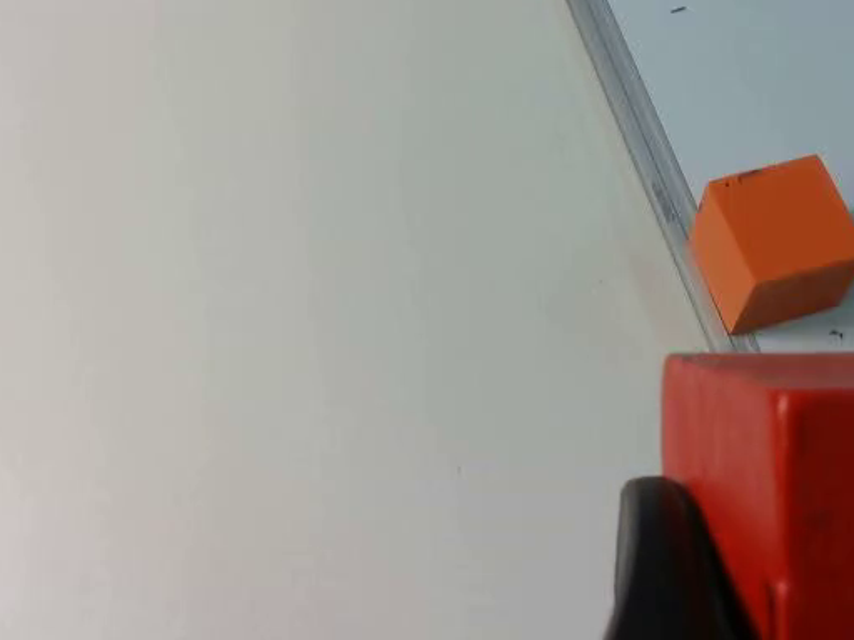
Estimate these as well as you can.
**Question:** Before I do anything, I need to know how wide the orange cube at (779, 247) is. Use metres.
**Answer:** 0.069 m

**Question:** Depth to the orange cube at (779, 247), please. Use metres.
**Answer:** 0.392 m

